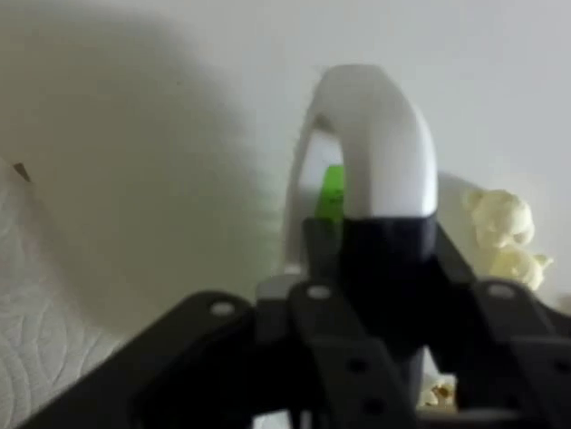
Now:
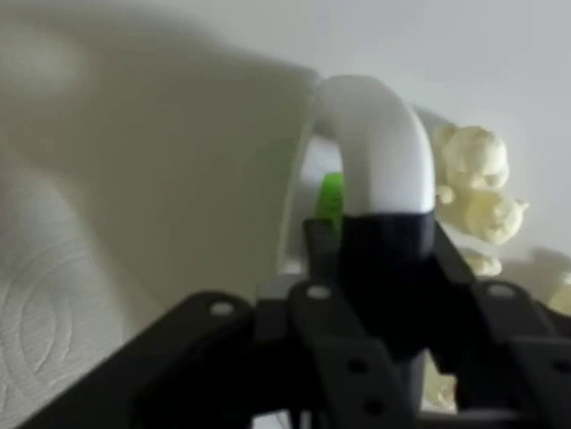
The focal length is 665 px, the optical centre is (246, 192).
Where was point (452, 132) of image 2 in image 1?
[480, 197]
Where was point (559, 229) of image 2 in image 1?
out of view
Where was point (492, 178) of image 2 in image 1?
[519, 236]
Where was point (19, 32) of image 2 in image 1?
[81, 129]
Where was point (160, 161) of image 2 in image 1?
[214, 237]
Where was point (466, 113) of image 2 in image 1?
[491, 178]
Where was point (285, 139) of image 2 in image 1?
hidden
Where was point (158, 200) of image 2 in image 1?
[213, 273]
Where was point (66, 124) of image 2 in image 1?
[127, 209]
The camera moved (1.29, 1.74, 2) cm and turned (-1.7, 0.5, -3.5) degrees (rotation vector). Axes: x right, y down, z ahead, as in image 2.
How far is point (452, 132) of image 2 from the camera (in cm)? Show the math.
In image 1: (480, 197)
Lens distortion: small
Without the rotation = (480, 197) rotated by (1.7, -0.5, 3.5) degrees = (473, 191)
Parallax in y = 191 - 132 = 59 px
Pixels from centre = 191 - 192 = -1 px
Depth = (focal length · move down - pixels from centre · move ahead) / parallax = (665 · 1.74 - (-1) · 2) / 59 = (1157.1 - (-2)) / 59 = 1159.1 / 59 = 19.6 cm
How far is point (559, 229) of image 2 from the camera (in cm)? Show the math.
In image 1: out of view, so can't triangulate
Depth by eye ≈ 20.2 cm
